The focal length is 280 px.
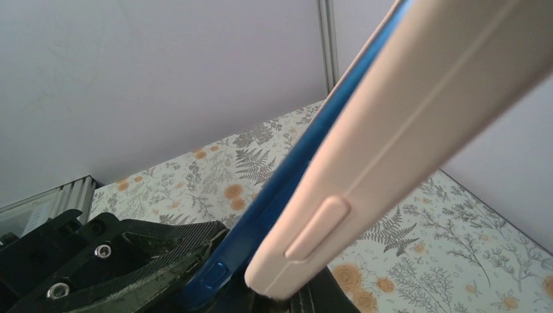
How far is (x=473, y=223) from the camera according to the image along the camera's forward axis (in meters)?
0.436

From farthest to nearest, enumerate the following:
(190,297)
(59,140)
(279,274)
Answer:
1. (59,140)
2. (190,297)
3. (279,274)

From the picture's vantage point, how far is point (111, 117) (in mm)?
681

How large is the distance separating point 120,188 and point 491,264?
754 mm

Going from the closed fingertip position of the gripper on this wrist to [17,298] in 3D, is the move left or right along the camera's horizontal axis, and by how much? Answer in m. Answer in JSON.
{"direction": "left", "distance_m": 0.107}

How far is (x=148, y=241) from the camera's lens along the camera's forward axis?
0.399ft

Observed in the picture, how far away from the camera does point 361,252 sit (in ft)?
1.445

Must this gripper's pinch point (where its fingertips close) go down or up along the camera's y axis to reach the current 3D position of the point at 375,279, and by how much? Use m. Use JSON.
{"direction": "down", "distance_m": 0.141}

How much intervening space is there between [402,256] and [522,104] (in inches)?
10.13

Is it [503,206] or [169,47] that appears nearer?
[503,206]

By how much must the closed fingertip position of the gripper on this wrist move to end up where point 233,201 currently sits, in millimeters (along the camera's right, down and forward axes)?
(-94, 53, 483)

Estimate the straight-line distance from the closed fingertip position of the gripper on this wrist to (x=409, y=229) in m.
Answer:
0.422

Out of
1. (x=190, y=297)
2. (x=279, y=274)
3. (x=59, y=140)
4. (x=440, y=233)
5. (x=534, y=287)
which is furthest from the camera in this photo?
(x=59, y=140)

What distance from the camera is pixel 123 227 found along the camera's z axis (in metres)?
0.133

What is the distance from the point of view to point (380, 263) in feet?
1.383

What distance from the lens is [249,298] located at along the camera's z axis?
0.061 meters

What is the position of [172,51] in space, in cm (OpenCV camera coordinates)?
(-24.3, -24.8, 64.2)

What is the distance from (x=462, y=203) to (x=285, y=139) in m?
0.389

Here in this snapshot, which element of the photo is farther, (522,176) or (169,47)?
(169,47)

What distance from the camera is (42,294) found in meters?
0.103

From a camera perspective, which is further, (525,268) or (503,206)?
(503,206)

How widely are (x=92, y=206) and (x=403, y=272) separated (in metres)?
0.675

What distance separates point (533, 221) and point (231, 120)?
0.671 m

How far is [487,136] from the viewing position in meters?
0.414

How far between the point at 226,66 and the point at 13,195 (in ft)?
2.098

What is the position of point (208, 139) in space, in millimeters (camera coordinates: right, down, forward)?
(-200, -55, 807)

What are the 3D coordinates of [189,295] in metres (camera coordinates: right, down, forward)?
(-0.027, 0.042, 0.085)
